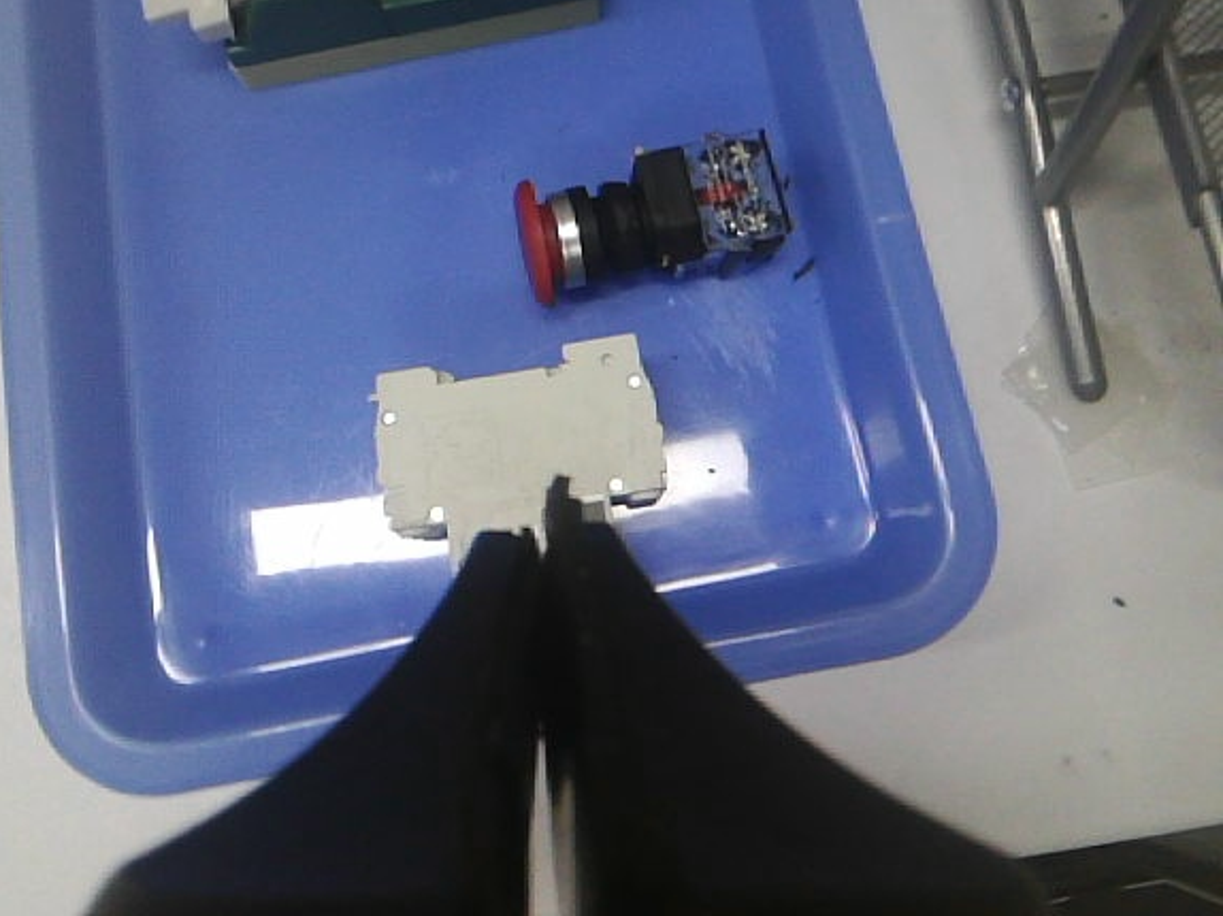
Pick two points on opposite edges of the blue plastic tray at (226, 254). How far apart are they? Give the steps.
Physical size: about 26.3 cm
Opposite edges: (4, 347), (929, 281)
Size in the image = sqrt((929 - 4)^2 + (347 - 281)^2) = 927 px
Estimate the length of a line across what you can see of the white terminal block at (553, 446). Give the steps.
Physical size: about 7.6 cm
Opposite edges: (381, 474), (661, 430)
Size in the image = sqrt((661 - 381)^2 + (474 - 430)^2) = 283 px
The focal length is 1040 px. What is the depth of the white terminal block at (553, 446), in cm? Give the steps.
Depth = focal length * physical size / size in the image = 1040 * 7.6 / 283 = 27.9 cm
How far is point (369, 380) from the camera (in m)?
0.32
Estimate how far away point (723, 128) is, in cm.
33.1
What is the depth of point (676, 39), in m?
0.34
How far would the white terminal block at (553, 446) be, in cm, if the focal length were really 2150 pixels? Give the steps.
Depth = focal length * physical size / size in the image = 2150 * 7.6 / 283 = 57.7 cm
